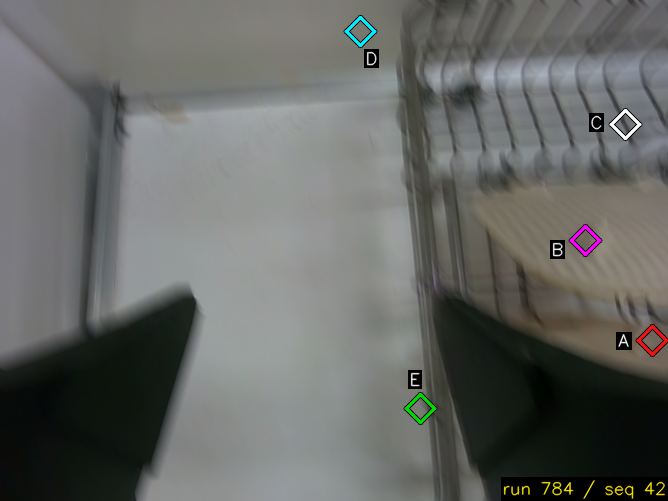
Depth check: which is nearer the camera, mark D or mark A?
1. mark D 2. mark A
2. mark A
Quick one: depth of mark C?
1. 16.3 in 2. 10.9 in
1. 16.3 in
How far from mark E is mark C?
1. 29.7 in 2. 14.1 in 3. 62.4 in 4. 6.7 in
2. 14.1 in
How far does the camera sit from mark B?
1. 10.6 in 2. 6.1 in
1. 10.6 in
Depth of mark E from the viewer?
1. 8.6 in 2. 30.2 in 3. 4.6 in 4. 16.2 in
4. 16.2 in
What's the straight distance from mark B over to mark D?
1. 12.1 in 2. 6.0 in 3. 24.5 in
1. 12.1 in
